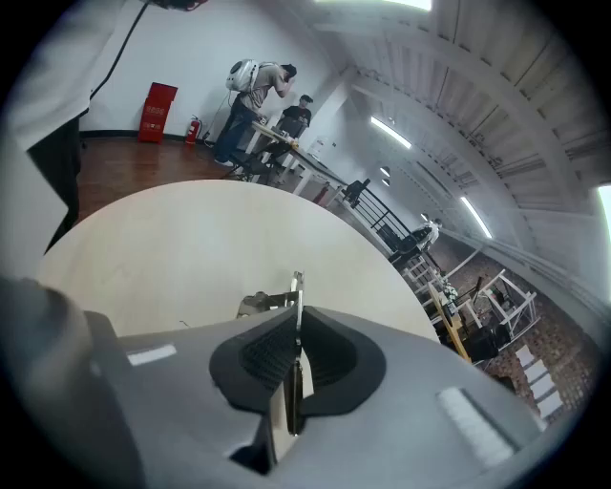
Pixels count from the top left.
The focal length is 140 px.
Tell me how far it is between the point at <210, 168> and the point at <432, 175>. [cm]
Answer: 421.5
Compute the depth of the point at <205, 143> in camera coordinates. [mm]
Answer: 1537
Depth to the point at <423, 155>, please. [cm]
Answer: 232.7
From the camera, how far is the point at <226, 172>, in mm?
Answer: 1428
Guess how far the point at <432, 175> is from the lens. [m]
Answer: 2.472
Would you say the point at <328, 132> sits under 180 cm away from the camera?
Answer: no
